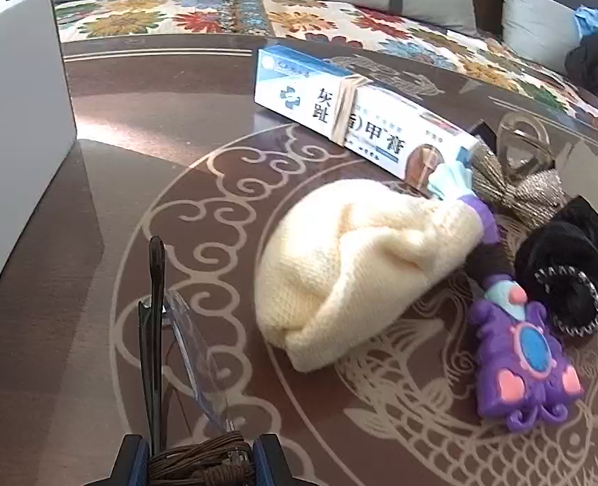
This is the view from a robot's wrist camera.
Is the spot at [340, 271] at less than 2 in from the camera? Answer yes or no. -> no
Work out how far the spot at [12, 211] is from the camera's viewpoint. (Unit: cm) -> Its depth is about 15.9 cm.
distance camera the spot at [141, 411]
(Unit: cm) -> It's about 12.1 cm away.
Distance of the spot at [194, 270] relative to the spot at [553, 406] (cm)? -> Estimated: 15.6 cm.
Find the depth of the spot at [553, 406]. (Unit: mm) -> Around 140 mm.
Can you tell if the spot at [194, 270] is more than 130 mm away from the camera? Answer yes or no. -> yes
